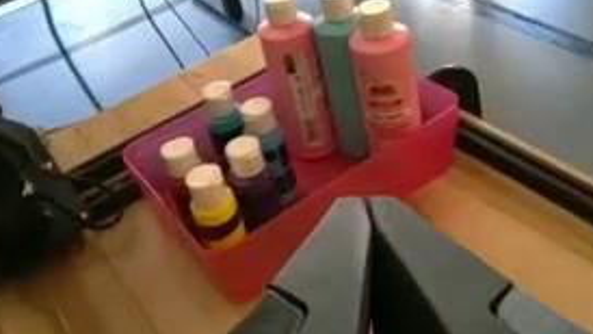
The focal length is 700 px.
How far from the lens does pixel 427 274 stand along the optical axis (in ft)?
0.26

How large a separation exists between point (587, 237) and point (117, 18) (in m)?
2.77

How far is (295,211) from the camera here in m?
0.54

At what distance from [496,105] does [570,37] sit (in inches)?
16.54

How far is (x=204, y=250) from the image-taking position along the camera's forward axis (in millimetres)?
542

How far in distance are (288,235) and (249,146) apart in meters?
0.07

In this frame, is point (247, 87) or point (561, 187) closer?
point (561, 187)

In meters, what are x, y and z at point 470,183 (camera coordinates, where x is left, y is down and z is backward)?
(-0.150, 0.013, -0.605)

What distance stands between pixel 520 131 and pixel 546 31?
1.817 feet

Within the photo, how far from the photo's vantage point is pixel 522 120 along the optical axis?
77.92 inches

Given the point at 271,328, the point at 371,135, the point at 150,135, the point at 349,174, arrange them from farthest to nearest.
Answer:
the point at 150,135 > the point at 371,135 > the point at 349,174 > the point at 271,328

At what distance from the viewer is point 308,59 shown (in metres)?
0.60

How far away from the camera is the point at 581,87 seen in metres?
2.03

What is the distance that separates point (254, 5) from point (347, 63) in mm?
2364

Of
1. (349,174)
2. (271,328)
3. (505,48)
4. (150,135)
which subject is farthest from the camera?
(505,48)

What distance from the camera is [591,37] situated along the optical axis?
7.280ft

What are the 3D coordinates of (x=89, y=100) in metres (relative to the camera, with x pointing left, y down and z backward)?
(0.736, -0.239, -2.516)

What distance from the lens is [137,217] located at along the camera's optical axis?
664 millimetres

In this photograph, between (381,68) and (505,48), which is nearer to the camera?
(381,68)

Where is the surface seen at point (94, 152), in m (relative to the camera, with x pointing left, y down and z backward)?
(0.215, -0.016, -0.755)

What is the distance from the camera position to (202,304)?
22.23 inches

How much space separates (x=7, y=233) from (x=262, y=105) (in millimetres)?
252
